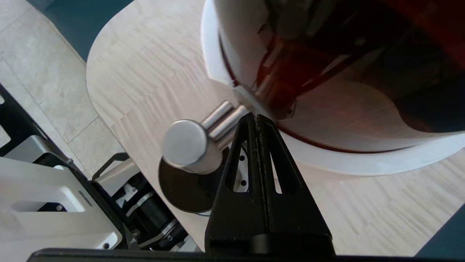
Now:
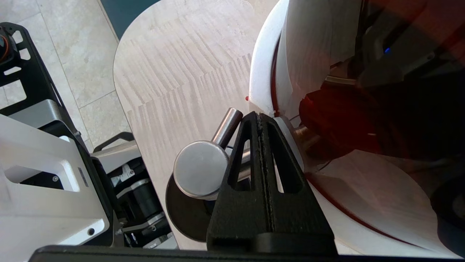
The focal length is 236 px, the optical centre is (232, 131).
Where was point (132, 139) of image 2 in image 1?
[126, 157]
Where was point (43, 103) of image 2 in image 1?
[28, 140]
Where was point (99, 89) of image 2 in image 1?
[82, 119]
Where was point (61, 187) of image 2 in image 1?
[65, 210]
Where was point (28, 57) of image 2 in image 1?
[2, 101]
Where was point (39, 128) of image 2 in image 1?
[33, 162]
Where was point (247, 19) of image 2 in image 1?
[201, 12]
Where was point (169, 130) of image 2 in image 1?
[154, 132]
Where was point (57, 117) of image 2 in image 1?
[46, 150]
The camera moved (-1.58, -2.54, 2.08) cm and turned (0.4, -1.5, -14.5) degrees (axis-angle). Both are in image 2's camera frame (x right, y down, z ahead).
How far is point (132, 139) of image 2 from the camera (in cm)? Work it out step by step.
Same point in image 1: (126, 157)
Lens distortion: small
Corrected for the turn = (126, 157) rotated by (-0.4, 1.5, 14.5) degrees = (130, 132)
Shift in y = 132 - 139 = -7 px, too small to triangulate
Depth by eye: about 96.4 cm
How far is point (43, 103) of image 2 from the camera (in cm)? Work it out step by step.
Same point in image 1: (28, 140)
Lens distortion: small
Corrected for the turn = (28, 140) rotated by (-0.4, 1.5, 14.5) degrees = (43, 92)
Shift in y = 92 - 103 = -11 px
Pixels from centre = 92 - 131 = -39 px
Depth = (focal length * move down - pixels from centre * move ahead) / shift = (236 * (-2.54) - (-39) * 2.08) / (-11) = (-599.44 - (-81.12)) / (-11) = -518.32 / (-11) = 47.1 cm
